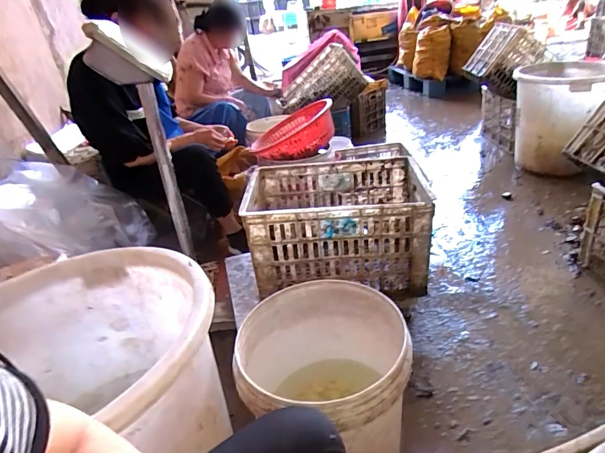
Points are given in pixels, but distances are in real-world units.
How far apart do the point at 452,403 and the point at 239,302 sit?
2.109ft

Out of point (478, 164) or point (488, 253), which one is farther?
point (478, 164)

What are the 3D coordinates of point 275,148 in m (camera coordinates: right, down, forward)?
(-0.097, -0.297, 1.544)

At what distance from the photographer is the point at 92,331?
858 millimetres

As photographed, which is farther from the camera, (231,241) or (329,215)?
(231,241)

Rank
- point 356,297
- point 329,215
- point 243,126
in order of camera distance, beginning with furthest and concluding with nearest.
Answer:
point 243,126 → point 329,215 → point 356,297

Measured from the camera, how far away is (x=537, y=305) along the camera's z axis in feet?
3.938

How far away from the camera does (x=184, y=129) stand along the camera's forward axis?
178.6 centimetres

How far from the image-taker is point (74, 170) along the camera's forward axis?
1.507 m

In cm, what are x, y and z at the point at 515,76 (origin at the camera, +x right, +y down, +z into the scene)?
(102.7, -72.3, 185.8)

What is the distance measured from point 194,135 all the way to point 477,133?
1.856 metres

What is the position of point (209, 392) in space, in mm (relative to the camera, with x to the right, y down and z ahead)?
(-147, 267, 661)

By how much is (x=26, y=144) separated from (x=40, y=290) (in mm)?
1084

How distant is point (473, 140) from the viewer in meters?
2.547

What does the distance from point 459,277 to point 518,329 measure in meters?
0.289

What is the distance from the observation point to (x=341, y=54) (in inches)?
92.08

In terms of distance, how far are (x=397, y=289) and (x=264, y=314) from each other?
47.6 centimetres

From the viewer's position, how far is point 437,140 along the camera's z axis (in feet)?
8.402

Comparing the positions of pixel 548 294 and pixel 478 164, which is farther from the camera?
pixel 478 164

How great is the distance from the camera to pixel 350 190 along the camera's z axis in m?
1.341

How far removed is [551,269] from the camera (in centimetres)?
135.5

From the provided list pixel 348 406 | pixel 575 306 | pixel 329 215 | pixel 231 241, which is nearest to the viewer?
pixel 348 406

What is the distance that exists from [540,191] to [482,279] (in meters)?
0.767
